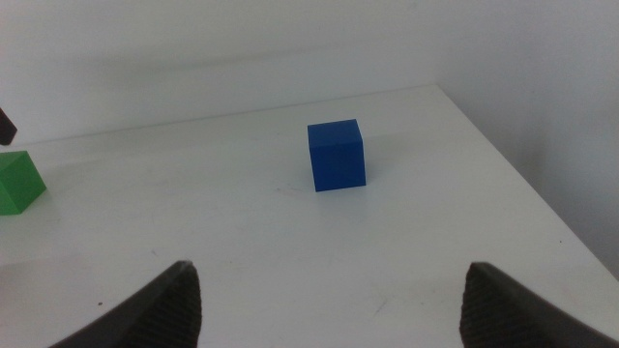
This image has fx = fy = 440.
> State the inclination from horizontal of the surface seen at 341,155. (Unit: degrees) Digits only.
86
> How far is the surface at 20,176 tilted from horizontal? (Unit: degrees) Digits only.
85
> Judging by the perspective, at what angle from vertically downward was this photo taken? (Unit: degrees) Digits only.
59
